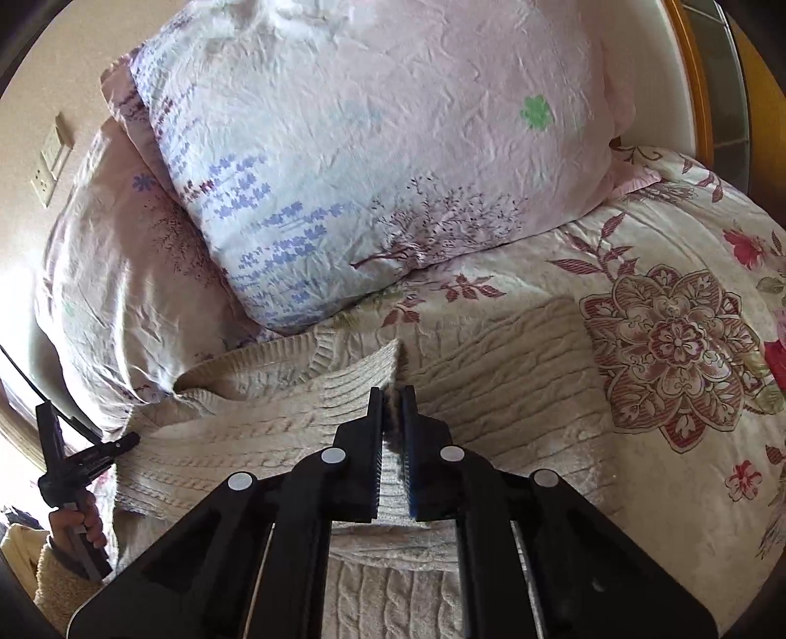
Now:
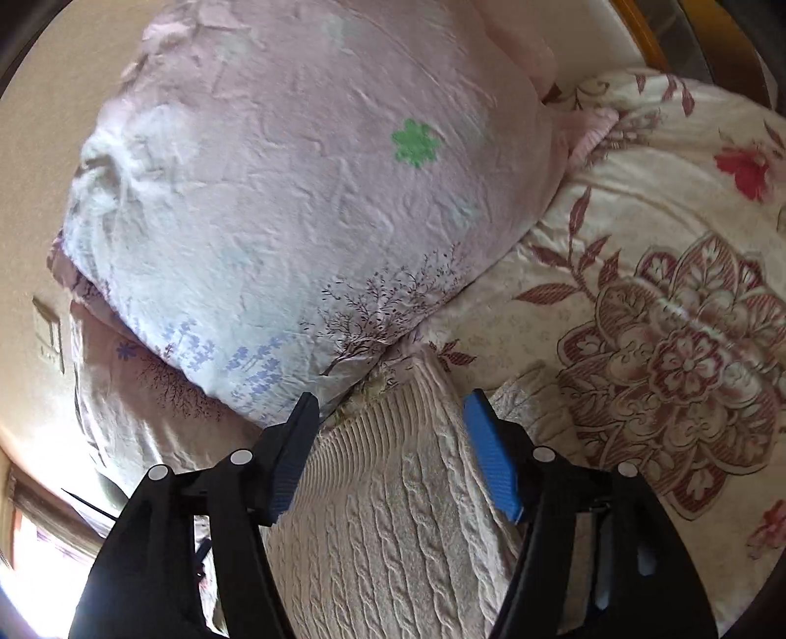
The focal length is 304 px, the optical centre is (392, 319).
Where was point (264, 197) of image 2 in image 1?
[415, 83]
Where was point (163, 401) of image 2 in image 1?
[159, 245]
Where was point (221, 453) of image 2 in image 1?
[194, 323]
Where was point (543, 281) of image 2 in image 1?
[574, 257]
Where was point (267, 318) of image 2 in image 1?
[347, 182]
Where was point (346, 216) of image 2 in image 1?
[468, 130]
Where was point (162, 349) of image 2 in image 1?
[195, 186]
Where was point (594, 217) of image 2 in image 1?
[622, 232]
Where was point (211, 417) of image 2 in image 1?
[201, 281]
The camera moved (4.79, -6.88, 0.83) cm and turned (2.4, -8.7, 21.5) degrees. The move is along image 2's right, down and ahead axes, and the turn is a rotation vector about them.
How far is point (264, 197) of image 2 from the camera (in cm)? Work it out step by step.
Same point in image 1: (415, 83)
Lens distortion: too large to triangulate
Estimated depth ≈ 13.3 cm
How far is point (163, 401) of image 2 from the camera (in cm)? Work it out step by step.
Same point in image 1: (159, 245)
Lens distortion: too large to triangulate
Estimated depth ≈ 24.6 cm
